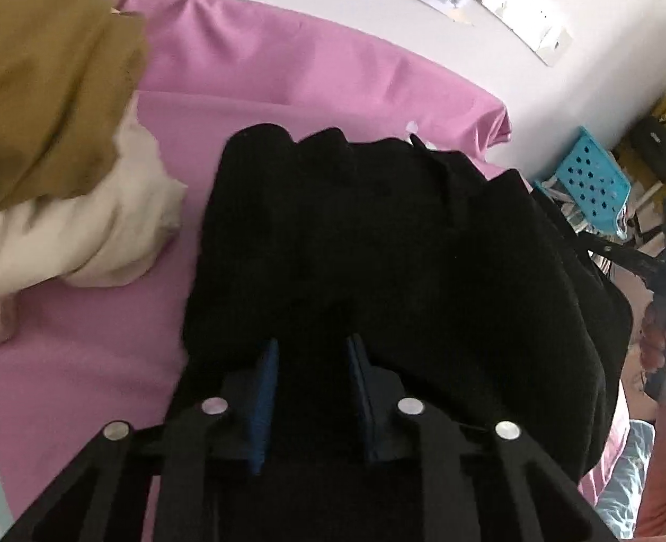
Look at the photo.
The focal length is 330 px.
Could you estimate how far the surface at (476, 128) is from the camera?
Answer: I'd say 0.481 meters.
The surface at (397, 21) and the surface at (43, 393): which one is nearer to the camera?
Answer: The surface at (43, 393) is in front.
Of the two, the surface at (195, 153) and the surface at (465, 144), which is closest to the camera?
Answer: The nearer one is the surface at (195, 153).
